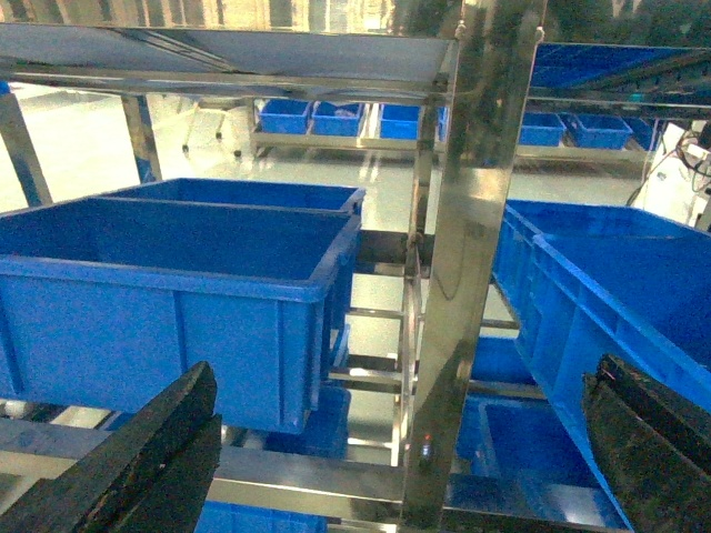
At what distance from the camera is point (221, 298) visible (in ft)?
1.355

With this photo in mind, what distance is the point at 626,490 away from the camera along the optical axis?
0.285 feet

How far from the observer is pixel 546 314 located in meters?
0.545

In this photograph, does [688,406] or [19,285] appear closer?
[688,406]

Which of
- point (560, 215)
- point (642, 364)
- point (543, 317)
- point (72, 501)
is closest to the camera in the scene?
point (72, 501)

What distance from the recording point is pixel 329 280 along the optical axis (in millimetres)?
423

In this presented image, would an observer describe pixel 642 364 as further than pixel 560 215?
No

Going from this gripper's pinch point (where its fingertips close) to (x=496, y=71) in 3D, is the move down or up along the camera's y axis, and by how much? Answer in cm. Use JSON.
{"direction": "up", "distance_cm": 12.6}

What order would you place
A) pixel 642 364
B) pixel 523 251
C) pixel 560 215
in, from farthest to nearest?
pixel 560 215, pixel 523 251, pixel 642 364

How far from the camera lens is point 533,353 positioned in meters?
0.570

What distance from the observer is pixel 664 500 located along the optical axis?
0.076m

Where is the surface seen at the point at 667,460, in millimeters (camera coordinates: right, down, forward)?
(50, 31, 74)

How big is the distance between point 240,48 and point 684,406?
0.363 metres

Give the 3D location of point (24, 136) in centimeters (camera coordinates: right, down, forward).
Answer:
(-79.2, -32.8, 104.4)

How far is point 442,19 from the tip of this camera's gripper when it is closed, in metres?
0.194

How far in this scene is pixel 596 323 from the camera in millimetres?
437

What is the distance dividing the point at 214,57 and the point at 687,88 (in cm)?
44.1

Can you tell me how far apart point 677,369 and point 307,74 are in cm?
43.6

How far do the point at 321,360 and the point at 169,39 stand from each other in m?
0.342

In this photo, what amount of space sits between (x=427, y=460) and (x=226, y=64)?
0.408m

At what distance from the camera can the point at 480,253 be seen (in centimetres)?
27.7

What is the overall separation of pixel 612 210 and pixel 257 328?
37.33 inches

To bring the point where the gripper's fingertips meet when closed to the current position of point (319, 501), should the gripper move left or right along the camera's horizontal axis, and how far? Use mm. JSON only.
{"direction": "left", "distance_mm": 51}

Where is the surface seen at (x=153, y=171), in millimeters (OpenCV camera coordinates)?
(-511, -254, 1085)

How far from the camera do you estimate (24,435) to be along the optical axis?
462 millimetres

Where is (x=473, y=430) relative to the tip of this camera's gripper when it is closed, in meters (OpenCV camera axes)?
(0.224, 0.308, 0.859)

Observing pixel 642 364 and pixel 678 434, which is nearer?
pixel 678 434
